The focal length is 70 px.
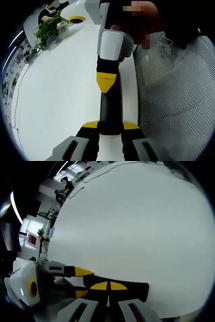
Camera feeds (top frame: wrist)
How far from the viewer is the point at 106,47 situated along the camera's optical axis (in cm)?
5.7

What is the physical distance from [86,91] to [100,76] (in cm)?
8.0

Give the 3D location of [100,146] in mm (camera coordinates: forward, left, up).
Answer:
(97, 20, -113)

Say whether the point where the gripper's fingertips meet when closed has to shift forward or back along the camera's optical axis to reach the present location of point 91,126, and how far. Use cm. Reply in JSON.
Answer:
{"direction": "back", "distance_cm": 4.0}

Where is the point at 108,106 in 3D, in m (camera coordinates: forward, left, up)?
(0.122, 0.004, -0.036)

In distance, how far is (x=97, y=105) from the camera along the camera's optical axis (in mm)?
136

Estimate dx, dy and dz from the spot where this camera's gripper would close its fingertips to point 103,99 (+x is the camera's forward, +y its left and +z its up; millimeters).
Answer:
(5, 11, 26)

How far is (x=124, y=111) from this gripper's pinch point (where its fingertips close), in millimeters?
29

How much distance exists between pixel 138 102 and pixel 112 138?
9.0 centimetres

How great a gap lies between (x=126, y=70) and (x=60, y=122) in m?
0.203

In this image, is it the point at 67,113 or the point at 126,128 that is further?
the point at 67,113

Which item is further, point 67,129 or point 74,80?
point 74,80

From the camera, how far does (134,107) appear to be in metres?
0.131

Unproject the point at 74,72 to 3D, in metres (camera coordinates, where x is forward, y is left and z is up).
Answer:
(0.179, 0.104, 0.037)

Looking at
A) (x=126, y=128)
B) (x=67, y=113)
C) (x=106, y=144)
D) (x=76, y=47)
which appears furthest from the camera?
(x=76, y=47)

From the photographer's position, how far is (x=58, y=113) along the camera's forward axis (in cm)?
12.6

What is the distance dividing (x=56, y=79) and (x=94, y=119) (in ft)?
0.550

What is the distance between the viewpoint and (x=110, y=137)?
0.107m

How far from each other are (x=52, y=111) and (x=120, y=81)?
192 millimetres

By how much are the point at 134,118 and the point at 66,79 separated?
0.634ft

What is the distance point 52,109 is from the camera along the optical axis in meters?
0.129

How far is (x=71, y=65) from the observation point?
0.634ft

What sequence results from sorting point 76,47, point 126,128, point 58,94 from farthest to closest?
point 76,47 > point 58,94 > point 126,128

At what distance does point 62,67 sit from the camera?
0.637ft

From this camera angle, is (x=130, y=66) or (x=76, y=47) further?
(x=76, y=47)

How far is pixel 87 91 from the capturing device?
0.152 meters

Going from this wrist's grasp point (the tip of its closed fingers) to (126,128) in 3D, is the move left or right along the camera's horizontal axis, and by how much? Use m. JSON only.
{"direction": "right", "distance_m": 0.022}
